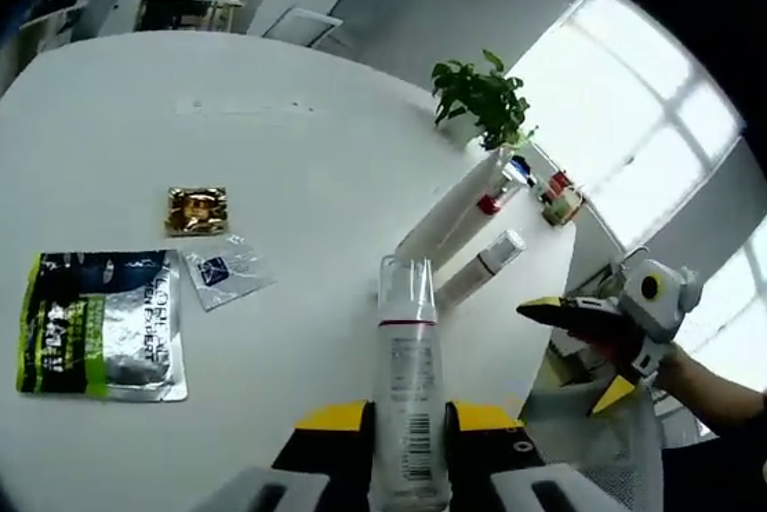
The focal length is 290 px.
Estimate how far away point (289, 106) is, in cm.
44.2
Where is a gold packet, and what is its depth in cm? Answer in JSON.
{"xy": [196, 209], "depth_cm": 22.5}
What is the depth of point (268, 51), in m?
0.60
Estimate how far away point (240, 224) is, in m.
0.25
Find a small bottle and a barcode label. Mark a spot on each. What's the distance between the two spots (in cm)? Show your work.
Small bottle: at (411, 485), depth ≈ 8.8 cm
Barcode label: at (417, 453), depth ≈ 9.5 cm
Difference across the image ≈ 1.1 cm
Depth difference = 9.5 − 8.8 = 0.7 cm
Straight-line distance = √(difference across the image² + depth difference²) = √(1.1² + 0.7²) = 1.3 cm
